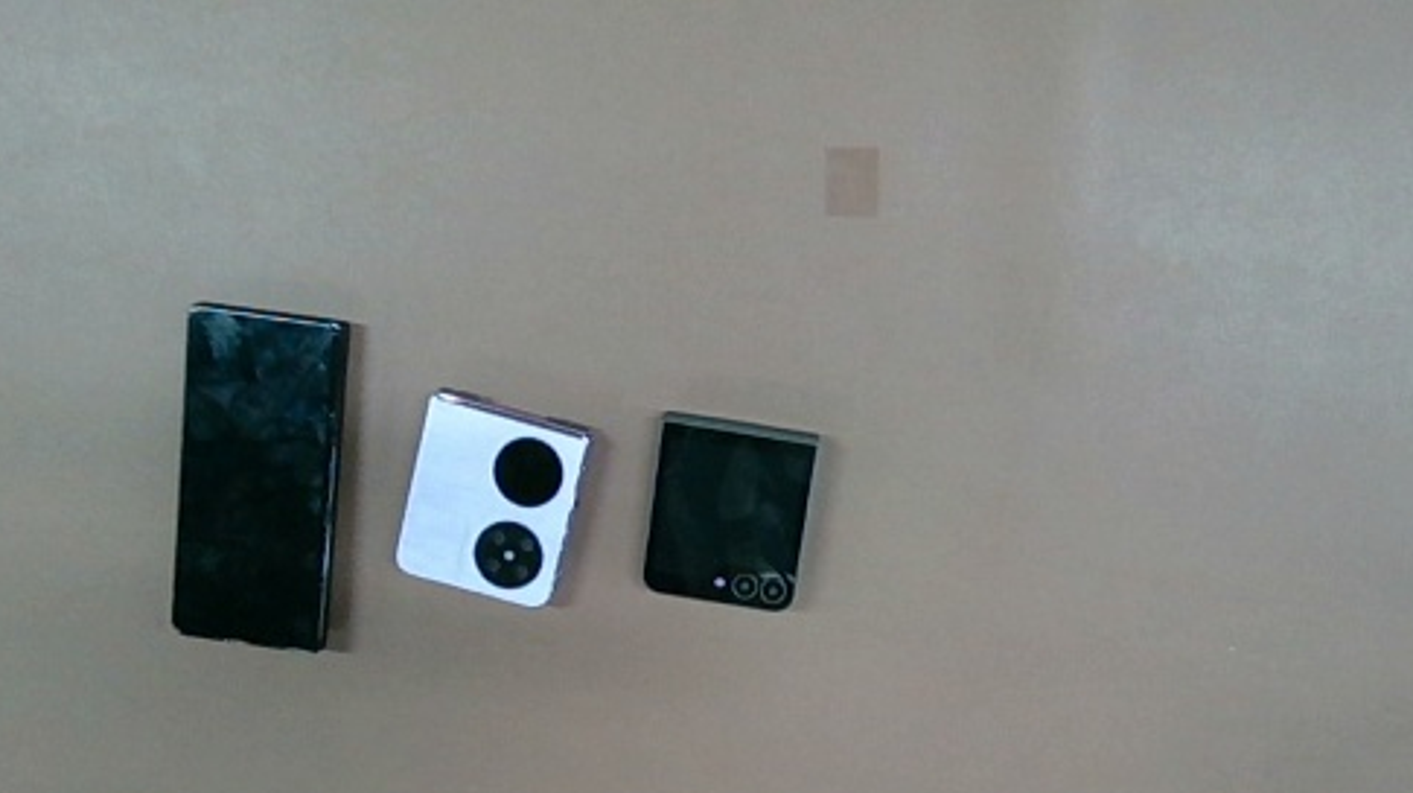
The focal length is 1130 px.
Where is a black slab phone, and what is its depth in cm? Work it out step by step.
Location: (266, 371)
Edge pixels: (246, 639), (269, 313)
Size in pixels = √((269 − 246)² + (639 − 313)²) = 327 px
Actual size ≈ 15.3 cm
Distance from the camera = focal length × actual size ÷ size in pixels = 1130 × 15.3 ÷ 327 = 52.9 cm
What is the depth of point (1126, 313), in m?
0.511
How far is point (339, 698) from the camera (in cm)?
54.7
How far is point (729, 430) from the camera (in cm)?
51.4
